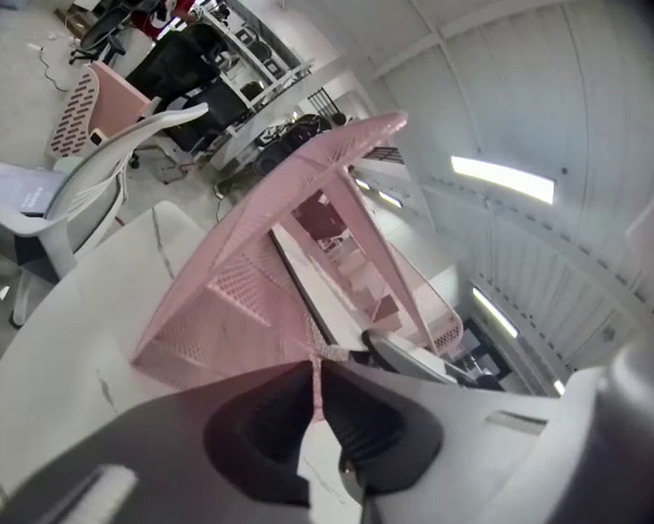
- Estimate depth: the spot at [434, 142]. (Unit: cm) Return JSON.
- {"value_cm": 244}
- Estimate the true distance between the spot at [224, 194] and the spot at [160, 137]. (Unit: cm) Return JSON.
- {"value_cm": 103}
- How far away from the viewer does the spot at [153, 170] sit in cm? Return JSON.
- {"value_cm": 123}
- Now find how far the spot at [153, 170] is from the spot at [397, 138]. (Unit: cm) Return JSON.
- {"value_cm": 348}
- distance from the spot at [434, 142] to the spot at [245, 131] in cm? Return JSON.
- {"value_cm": 280}
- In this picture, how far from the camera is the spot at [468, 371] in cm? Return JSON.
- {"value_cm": 368}
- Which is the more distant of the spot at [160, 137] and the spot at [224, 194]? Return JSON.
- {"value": "spot at [224, 194]"}
